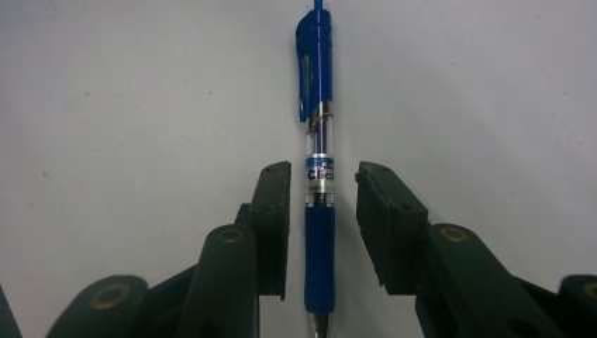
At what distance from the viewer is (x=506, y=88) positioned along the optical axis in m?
0.129

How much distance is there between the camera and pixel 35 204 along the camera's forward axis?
0.450ft

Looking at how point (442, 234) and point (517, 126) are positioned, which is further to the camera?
point (517, 126)

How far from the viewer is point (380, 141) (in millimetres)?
130

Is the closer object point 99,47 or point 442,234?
point 442,234

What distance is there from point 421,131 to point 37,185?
17.3cm

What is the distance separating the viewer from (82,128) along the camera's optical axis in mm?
142

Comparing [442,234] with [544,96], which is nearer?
[442,234]

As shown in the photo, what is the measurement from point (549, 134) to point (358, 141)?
7.8 centimetres

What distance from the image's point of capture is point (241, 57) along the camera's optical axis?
142 mm

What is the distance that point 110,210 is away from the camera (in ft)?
0.439

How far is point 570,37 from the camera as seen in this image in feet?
0.429

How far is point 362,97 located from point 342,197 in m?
0.045

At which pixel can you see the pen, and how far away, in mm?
(318,183), 99 mm

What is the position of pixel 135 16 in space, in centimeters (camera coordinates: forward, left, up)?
(15.1, 8.0, 7.6)

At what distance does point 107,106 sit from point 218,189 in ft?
0.224

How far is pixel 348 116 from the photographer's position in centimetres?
13.3

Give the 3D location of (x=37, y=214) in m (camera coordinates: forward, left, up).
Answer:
(0.136, 0.117, -0.021)
